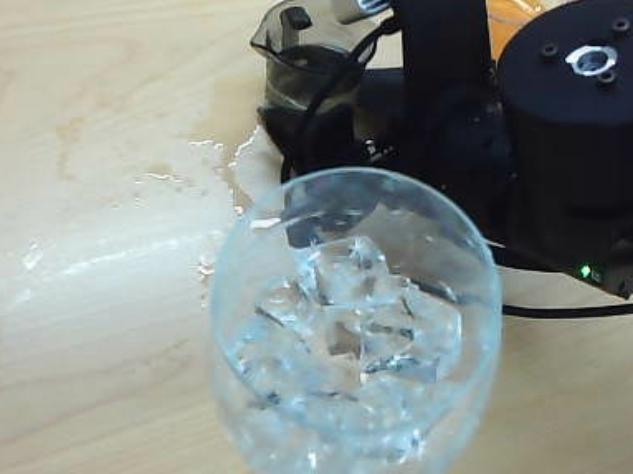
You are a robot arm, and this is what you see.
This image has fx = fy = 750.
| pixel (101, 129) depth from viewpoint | 16.9 in |
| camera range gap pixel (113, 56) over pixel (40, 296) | 2.8 in |
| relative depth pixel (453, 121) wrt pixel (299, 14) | -3.2 in |
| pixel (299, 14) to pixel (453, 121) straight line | 4.9 in |
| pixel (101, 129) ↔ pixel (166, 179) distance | 2.0 in |
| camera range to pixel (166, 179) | 16.3 in |
